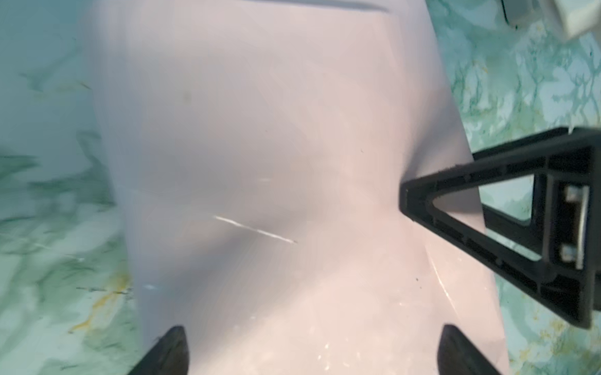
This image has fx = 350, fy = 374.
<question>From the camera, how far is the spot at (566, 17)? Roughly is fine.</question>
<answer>131 millimeters from the camera.</answer>
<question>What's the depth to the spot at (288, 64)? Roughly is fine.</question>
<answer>The depth is 136 millimeters.</answer>
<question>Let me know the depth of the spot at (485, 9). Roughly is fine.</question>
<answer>Close to 323 millimeters.</answer>
